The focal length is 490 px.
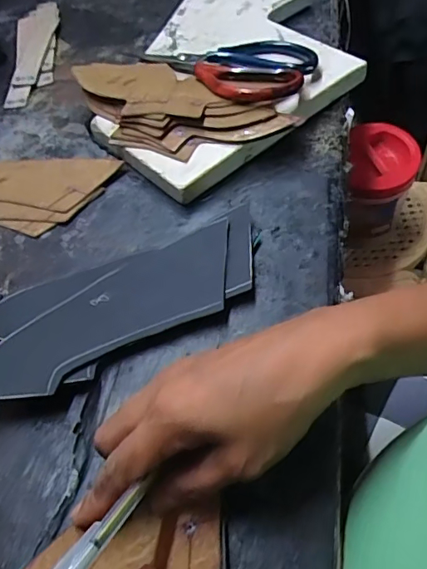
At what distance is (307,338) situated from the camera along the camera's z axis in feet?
0.749

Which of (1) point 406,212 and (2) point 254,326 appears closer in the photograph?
(2) point 254,326

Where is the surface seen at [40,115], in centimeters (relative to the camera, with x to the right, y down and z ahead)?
(-17.1, -16.7, 48.3)

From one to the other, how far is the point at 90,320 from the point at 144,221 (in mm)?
104

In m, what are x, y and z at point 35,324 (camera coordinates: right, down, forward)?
(-0.119, 0.027, 0.325)

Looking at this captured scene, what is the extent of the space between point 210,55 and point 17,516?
0.405 meters

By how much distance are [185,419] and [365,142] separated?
1.986ft

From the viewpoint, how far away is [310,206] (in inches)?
15.10

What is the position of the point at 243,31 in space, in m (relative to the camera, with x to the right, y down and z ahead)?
(0.031, -0.259, 0.505)

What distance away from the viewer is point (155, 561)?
24.0 cm

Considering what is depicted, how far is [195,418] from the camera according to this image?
0.213 meters

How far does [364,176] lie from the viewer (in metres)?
0.670

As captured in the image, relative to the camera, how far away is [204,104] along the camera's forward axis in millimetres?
412

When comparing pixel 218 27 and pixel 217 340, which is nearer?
pixel 217 340

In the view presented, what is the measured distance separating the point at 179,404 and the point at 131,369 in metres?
0.105

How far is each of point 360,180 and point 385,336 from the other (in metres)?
0.486

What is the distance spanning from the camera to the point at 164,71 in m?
0.454

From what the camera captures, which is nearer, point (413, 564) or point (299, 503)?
point (413, 564)

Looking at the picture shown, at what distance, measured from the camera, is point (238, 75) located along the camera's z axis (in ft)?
1.420

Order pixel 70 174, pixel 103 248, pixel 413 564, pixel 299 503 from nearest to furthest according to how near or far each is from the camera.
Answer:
pixel 413 564 < pixel 299 503 < pixel 103 248 < pixel 70 174

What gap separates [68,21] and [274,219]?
1.310 feet

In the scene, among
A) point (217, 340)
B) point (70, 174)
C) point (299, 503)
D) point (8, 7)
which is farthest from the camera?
point (8, 7)

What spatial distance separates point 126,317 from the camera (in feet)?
1.058
